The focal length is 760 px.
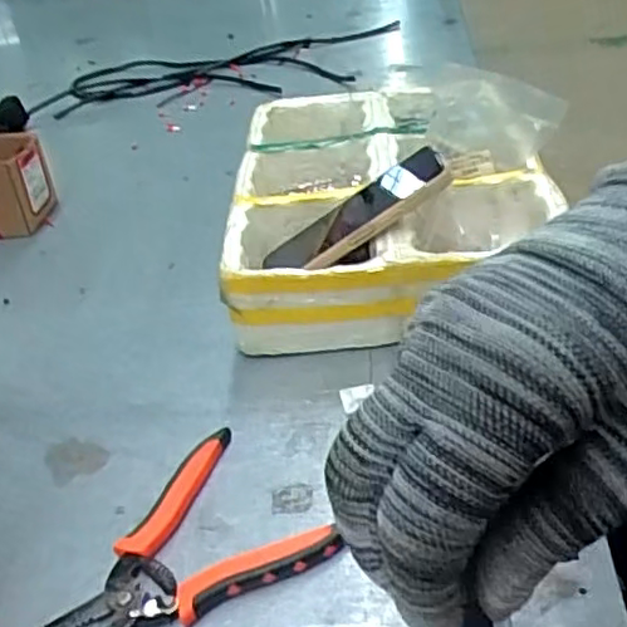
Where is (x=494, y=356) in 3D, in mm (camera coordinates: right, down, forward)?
(42, 10, 173)

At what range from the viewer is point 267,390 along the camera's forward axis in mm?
533

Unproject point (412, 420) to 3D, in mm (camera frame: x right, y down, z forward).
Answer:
(24, 26, 185)

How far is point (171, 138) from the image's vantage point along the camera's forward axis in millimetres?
956

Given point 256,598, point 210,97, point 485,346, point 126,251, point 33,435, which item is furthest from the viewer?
point 210,97

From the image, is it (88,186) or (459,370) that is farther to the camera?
(88,186)

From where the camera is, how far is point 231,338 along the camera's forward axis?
0.571m

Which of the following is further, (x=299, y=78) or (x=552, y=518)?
(x=299, y=78)

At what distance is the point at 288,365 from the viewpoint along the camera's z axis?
21.80 inches

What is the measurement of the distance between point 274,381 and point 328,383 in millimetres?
40

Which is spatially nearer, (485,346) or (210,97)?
(485,346)

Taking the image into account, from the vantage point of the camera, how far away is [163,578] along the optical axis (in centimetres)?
41.0

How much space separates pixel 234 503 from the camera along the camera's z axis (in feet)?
1.493

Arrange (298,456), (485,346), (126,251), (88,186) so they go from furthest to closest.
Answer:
(88,186) > (126,251) > (298,456) > (485,346)

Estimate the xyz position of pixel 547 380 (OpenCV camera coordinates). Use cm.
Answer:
(5.3, 1.5, 17.0)

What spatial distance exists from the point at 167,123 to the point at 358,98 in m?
0.331

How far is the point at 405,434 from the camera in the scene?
187mm

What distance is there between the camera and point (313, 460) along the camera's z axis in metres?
0.473

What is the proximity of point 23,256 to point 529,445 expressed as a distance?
2.199 feet

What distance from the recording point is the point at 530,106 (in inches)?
24.50

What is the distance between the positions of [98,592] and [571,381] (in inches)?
12.78

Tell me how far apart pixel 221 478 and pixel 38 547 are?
113 millimetres

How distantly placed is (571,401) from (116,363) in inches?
18.20
